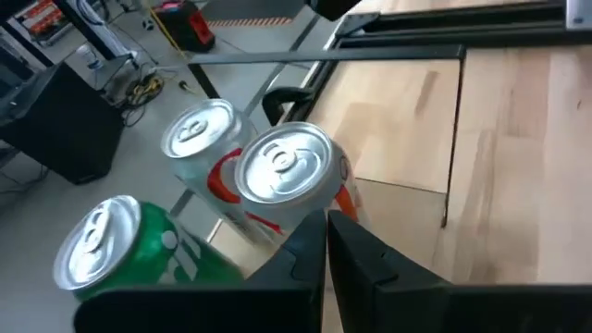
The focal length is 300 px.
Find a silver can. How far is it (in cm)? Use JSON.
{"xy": [294, 176], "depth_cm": 15.0}
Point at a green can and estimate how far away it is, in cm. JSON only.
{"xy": [126, 248], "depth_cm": 15.6}
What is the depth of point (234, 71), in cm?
224.1
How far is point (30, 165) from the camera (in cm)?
234.1
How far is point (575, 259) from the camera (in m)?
0.229
